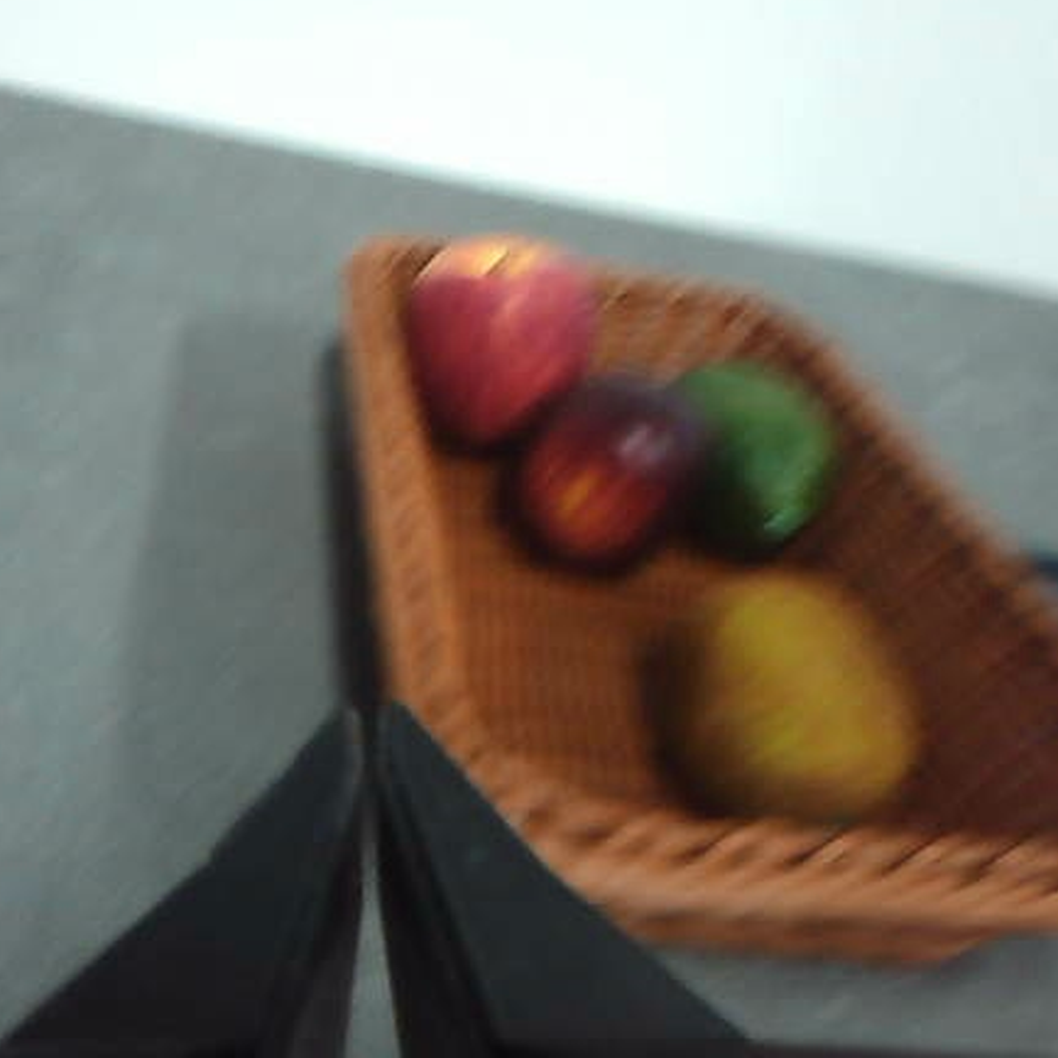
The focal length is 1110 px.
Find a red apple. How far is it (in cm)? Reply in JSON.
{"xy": [503, 309], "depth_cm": 37.9}
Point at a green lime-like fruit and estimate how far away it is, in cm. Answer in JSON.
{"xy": [770, 471], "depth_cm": 36.6}
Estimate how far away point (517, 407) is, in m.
0.39
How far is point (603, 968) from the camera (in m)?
0.07
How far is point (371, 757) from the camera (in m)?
0.28
